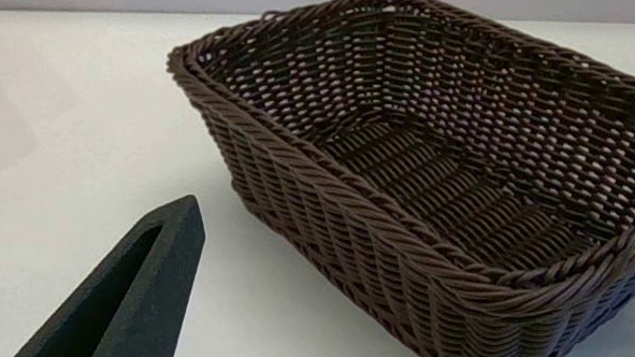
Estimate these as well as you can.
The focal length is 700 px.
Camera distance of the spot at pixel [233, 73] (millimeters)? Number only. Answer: 497
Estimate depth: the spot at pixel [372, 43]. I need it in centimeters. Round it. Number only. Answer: 57
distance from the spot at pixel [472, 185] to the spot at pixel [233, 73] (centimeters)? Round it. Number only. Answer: 18
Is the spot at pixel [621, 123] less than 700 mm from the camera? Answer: yes
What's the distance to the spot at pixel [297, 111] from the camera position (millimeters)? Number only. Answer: 539
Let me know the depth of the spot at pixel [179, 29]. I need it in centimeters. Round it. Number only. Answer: 80
